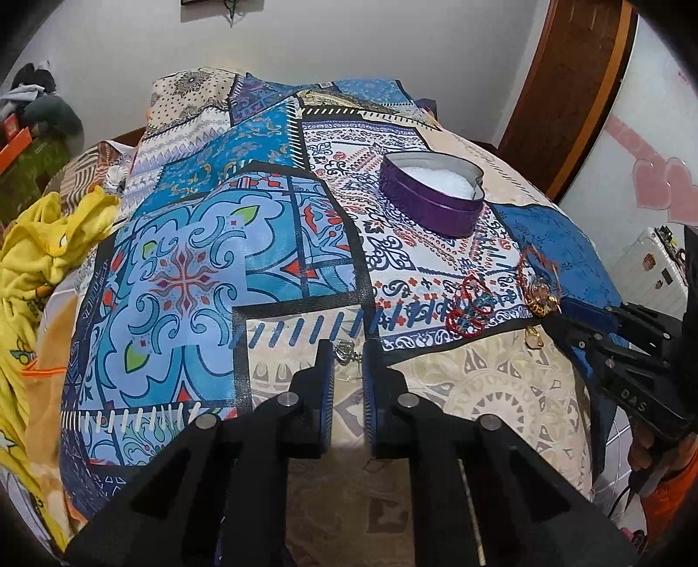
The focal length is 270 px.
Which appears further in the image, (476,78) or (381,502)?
(476,78)

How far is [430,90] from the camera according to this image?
1.400 meters

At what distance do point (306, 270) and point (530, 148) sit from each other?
2.158m

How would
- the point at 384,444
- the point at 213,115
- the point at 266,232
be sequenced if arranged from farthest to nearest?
the point at 213,115 → the point at 266,232 → the point at 384,444

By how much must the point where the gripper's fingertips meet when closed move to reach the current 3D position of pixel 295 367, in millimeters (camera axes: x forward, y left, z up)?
(-15, 24, -4)

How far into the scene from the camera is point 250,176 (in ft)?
0.577

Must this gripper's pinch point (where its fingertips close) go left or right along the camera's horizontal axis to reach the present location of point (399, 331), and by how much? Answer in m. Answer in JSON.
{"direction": "right", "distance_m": 0.026}

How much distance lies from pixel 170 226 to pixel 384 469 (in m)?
0.177

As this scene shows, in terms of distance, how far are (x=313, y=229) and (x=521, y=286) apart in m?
0.156

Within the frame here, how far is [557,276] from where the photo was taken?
0.193 metres

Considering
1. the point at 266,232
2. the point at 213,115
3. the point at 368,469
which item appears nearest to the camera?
the point at 368,469

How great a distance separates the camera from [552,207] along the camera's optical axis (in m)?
0.289

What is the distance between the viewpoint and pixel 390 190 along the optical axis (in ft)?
0.733

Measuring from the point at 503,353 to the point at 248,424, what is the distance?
0.130 m

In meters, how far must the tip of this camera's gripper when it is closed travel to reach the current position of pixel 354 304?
0.023

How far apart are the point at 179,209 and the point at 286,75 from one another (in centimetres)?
143.6

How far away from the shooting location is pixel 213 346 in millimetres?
114

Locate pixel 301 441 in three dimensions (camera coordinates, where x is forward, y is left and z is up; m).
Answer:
(0.065, 0.013, -0.045)

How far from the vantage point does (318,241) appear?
0.479ft

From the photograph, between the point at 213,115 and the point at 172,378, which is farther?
the point at 213,115

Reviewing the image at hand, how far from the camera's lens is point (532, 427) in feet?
0.317

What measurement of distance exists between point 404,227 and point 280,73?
144.4 centimetres

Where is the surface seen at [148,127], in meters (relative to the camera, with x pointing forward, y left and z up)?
(0.392, 0.444, 0.339)

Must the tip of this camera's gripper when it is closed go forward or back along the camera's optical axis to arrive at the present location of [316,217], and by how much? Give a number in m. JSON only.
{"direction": "forward", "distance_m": 0.024}

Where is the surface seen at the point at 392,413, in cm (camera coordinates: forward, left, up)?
(7.5, -1.4, -4.1)

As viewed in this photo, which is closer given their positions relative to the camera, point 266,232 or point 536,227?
point 266,232

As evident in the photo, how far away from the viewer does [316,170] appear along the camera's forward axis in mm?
261
